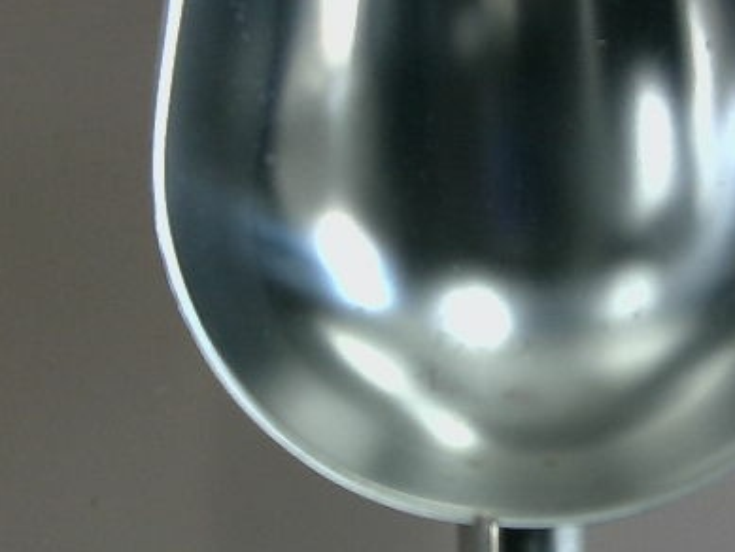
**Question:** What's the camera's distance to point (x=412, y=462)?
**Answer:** 12.3 centimeters

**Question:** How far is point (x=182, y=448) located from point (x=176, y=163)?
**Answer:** 26.4 centimeters

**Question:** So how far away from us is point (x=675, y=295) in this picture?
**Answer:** 13.1 centimeters

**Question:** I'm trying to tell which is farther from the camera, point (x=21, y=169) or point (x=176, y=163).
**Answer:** point (x=21, y=169)

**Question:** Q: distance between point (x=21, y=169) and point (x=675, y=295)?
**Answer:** 30.1 centimeters

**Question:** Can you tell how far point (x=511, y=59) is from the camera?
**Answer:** 13.7 centimeters

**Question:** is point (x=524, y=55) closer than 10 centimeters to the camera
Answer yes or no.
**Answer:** no

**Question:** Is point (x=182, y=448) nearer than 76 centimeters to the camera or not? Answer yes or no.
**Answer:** yes

